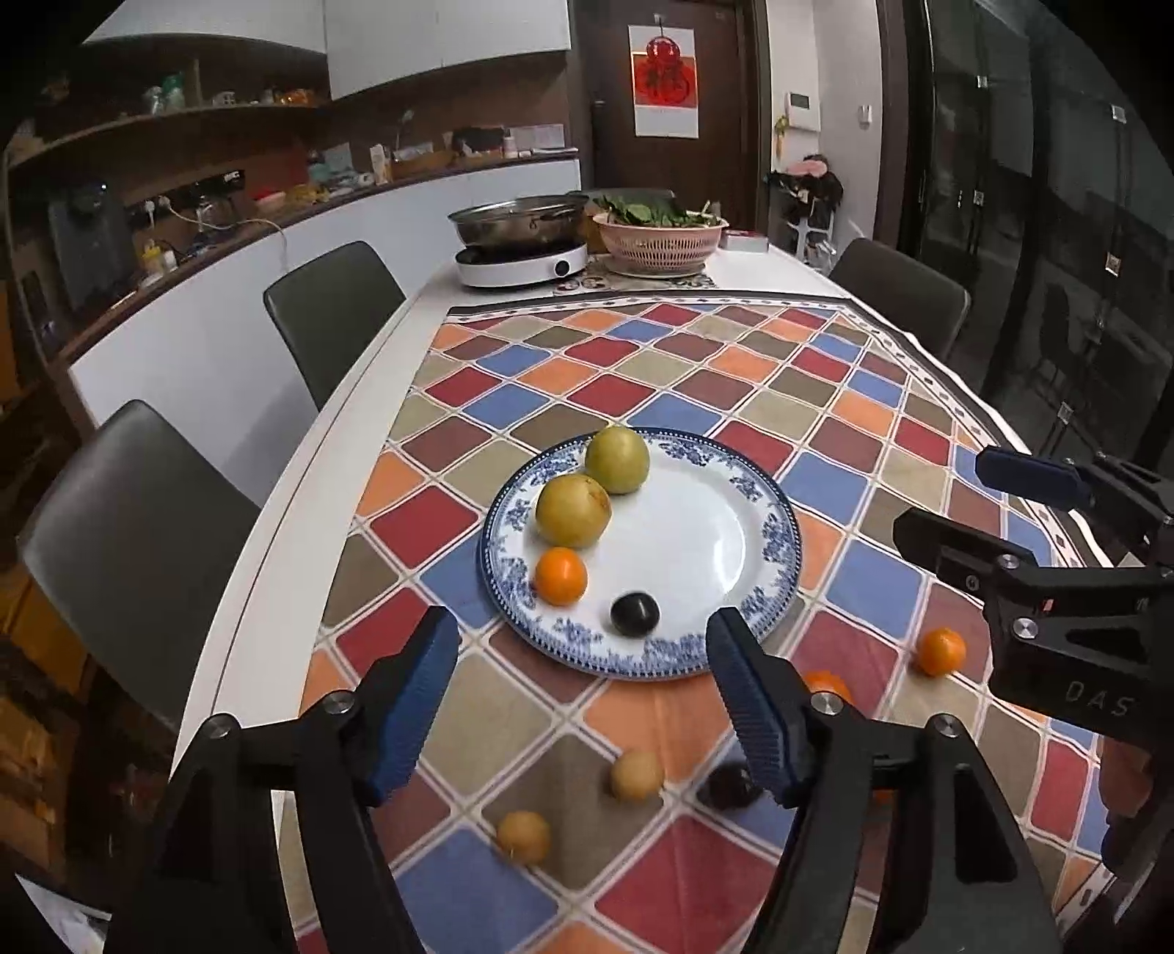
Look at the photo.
the dark plum aperture needed	2.7 centimeters.
more remote of the blue-and-white plate and the dark plum	The blue-and-white plate.
the steel pot depth (from camera)	67.5 centimeters.
